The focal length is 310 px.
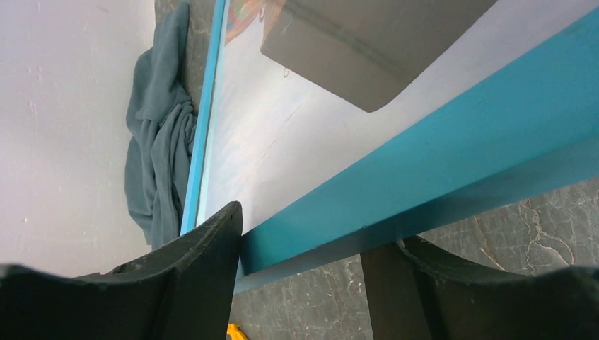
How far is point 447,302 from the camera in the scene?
55 millimetres

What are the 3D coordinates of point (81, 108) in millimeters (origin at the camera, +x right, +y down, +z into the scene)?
(-374, -105, 525)

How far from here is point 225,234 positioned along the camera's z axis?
0.363 feet

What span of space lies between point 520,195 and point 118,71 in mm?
666

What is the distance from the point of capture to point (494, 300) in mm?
46

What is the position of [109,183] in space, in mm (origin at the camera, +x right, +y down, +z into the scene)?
(-340, 23, 548)

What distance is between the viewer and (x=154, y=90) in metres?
0.486

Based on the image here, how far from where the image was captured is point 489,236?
242 millimetres

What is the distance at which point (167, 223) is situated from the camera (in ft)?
1.564

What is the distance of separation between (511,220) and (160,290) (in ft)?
0.845

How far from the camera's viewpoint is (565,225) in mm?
212

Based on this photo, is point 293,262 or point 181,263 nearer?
point 181,263

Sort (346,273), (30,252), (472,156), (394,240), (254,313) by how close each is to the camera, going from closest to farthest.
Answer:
(472,156) → (394,240) → (346,273) → (254,313) → (30,252)

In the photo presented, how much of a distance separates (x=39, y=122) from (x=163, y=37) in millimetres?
237

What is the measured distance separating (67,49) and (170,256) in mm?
604

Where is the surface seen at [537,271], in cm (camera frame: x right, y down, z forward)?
(17.7, 7.6, 22.2)

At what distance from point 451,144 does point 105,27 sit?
2.231ft

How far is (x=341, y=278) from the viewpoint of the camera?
33.2 cm

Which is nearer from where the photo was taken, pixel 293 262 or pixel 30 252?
pixel 293 262

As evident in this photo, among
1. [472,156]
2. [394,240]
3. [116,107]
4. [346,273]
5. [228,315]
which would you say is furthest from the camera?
[116,107]

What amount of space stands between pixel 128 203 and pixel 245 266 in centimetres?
48.0

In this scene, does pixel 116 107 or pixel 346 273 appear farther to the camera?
pixel 116 107

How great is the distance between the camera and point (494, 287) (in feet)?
0.140
